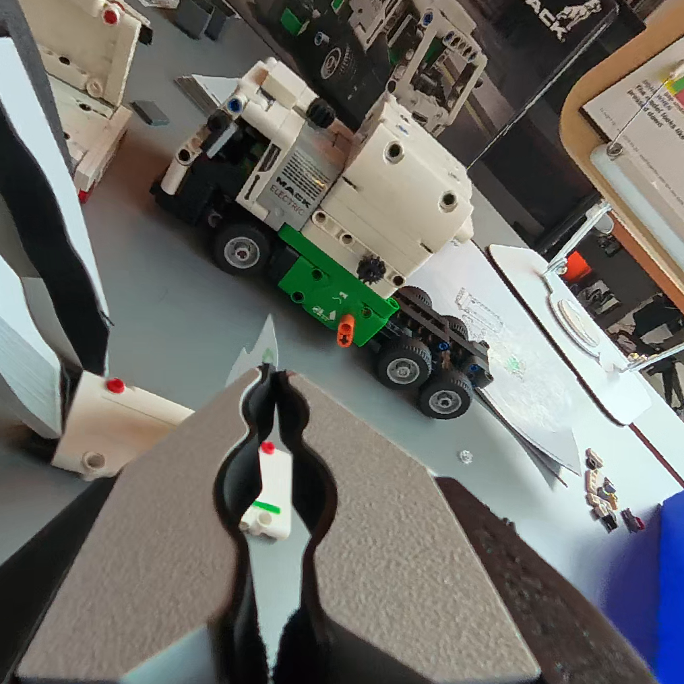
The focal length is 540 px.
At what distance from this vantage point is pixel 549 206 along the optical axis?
1.453 meters

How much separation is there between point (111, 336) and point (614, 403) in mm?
499

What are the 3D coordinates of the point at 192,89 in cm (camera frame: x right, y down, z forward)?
(-10.3, -16.2, 38.3)

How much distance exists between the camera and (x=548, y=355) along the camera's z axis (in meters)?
0.522

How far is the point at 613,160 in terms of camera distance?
50.2 centimetres

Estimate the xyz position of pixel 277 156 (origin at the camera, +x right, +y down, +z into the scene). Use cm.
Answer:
(-3.1, -7.7, 25.0)

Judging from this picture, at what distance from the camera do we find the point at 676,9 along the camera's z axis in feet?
1.775

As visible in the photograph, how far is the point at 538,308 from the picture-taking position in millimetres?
586

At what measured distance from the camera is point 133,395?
188 mm

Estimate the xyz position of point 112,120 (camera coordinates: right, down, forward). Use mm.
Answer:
(-114, -104, 274)

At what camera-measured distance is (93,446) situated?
0.165 meters

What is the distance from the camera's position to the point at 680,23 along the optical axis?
0.537 meters

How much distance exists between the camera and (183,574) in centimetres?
7.1
